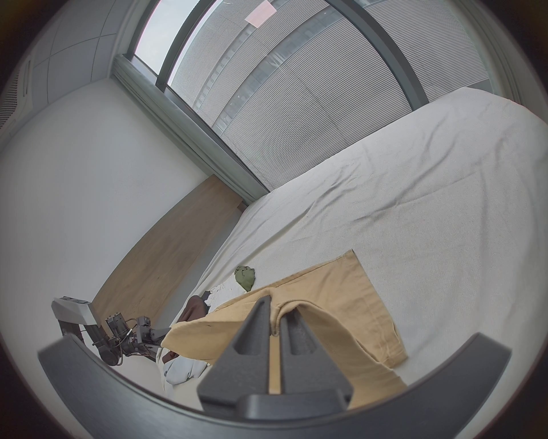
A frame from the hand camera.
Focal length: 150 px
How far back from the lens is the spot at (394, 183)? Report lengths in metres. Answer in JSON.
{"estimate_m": 0.336}
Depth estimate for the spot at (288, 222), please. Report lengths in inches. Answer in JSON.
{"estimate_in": 24.7}
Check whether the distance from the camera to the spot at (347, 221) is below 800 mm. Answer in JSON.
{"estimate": true}
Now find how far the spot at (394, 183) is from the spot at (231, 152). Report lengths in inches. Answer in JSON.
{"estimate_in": 50.0}
